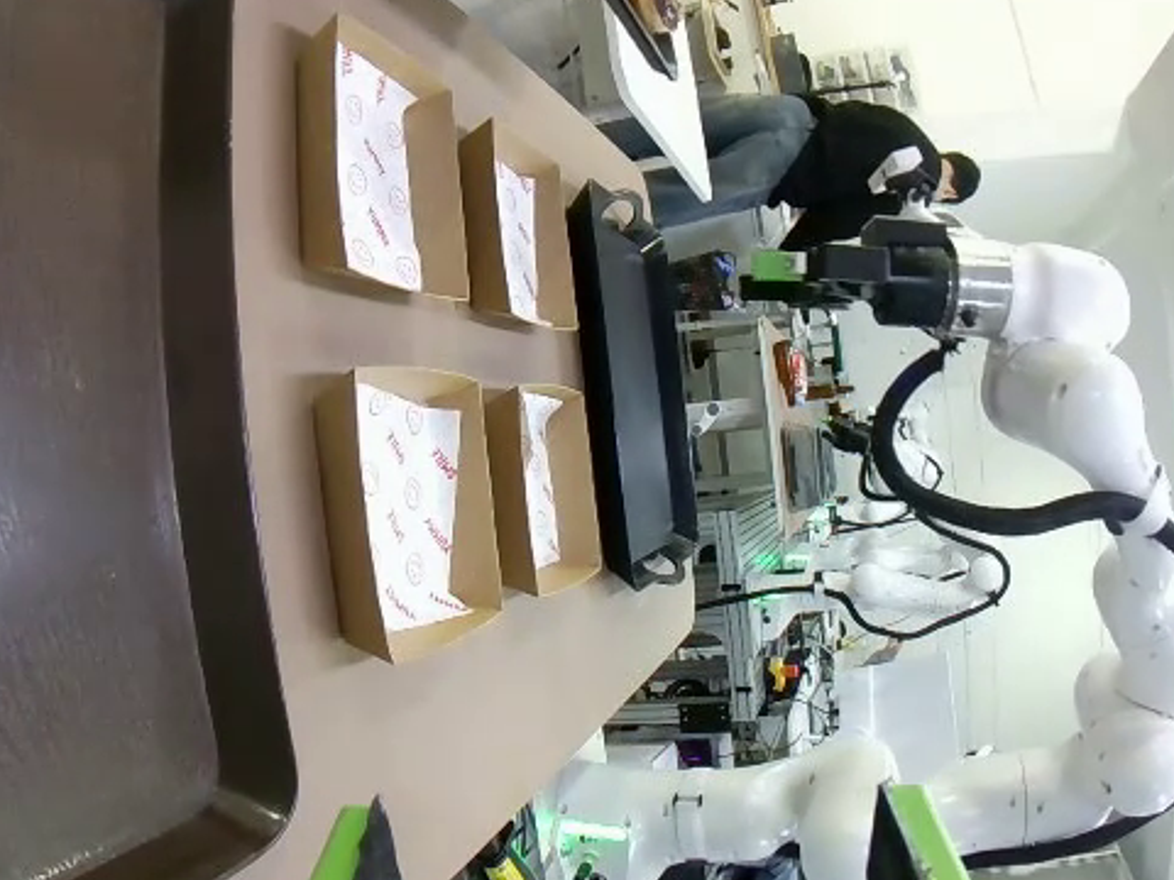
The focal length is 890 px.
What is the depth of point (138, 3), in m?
0.287
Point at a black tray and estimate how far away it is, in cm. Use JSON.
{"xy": [615, 350], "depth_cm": 85.9}
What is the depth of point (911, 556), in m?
2.580
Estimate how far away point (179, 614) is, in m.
0.316
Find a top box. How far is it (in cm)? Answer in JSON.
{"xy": [375, 118], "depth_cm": 47.0}
